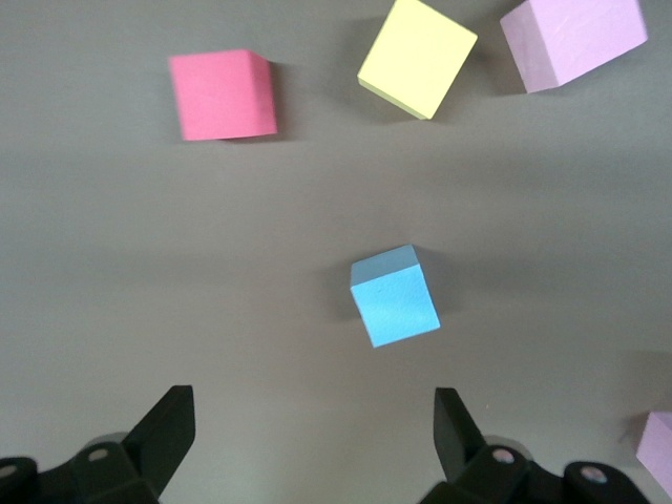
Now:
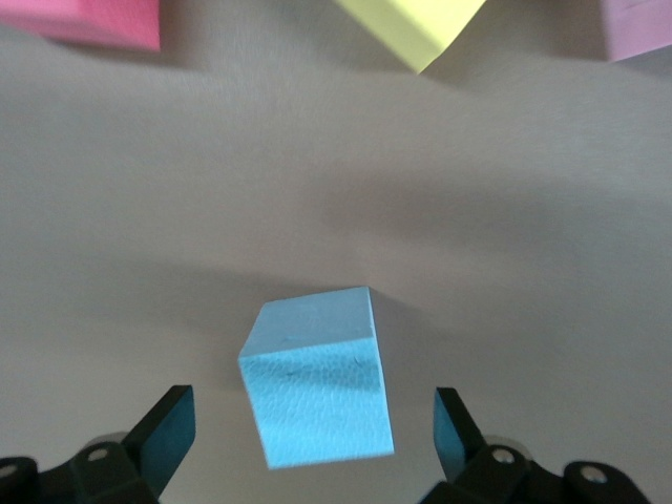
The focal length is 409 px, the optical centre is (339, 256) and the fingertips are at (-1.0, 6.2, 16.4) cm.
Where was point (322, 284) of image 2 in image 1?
[384, 248]
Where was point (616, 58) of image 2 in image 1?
[531, 90]
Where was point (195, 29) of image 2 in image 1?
[294, 118]
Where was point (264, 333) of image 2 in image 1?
[359, 275]
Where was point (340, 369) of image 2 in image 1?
[404, 284]
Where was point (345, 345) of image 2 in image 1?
[405, 271]
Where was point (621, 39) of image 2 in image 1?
[529, 83]
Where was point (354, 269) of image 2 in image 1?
[401, 235]
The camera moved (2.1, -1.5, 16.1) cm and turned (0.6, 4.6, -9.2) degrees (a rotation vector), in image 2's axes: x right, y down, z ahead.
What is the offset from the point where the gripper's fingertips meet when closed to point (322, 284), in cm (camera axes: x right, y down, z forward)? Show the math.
Match in image 1: (384, 248)
Lens distortion: small
Corrected for the turn = (384, 248) rotated by (-0.6, -4.6, 9.2) degrees = (351, 257)
Disparity in x = 351 - 322 = 29 px
Pixels from centre = 351 - 339 = 12 px
Depth = (focal length × move right - pixels from centre × move ahead) / disparity = (409 × 2.1 - 12 × 16.1) / 29 = (858.9 - 193.2) / 29 = 665.7 / 29 = 23.0 cm
Right of the camera = (x - centre x) × depth / focal length = (322 - 339) × 23.0 / 409 = -1.0 cm
Down from the camera = (y - centre y) × depth / focal length = (284 - 256) × 23.0 / 409 = 1.6 cm
Offset = (right, down, depth) - fingertips = (-1.0, 1.6, 23.0) - (-1.0, 6.2, 16.4) = (0.0, -4.6, 6.6) cm
Between the fingers? no
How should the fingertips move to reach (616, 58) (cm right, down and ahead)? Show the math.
Match in image 1: (531, 90)
Lens distortion: small
Corrected for the turn = (531, 90) rotated by (-0.6, -4.6, 9.2) degrees = (514, 130)
Disparity in x = 514 - 616 = -102 px
Pixels from centre = 514 - 339 = 175 px
Depth = (focal length × move right - pixels from centre × move ahead) / disparity = (409 × 2.1 - 175 × 16.1) / (-102) = (858.9 - 2817.5) / (-102) = -1958.6 / (-102) = 19.2 cm
Right of the camera ≈ 13.2 cm
Down from the camera ≈ -9.4 cm
Offset = (right, down, depth) - fingertips = (13.2, -9.4, 19.2) - (-1.0, 6.2, 16.4) = (14.2, -15.6, 2.8) cm
Between the fingers? no
